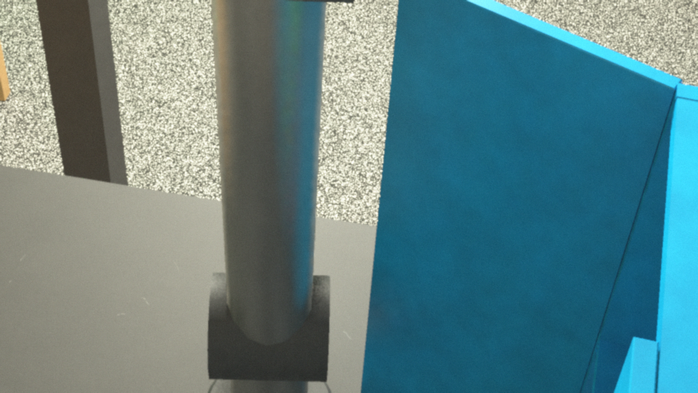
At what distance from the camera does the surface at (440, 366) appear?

Estimated at 46 in.

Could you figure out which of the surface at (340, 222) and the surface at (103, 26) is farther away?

My answer is the surface at (103, 26).

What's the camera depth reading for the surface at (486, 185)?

The camera is 38 in from the surface at (486, 185).

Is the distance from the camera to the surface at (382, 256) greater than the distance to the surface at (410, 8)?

Yes.

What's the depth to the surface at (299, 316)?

The camera is 42 in from the surface at (299, 316).

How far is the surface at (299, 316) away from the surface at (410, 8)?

My estimate is 12 in.

